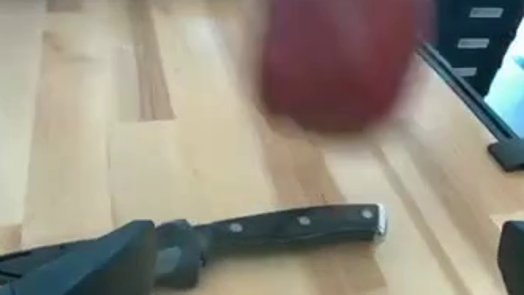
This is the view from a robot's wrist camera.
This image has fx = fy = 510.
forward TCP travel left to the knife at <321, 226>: 146 millimeters
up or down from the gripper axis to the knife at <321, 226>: down
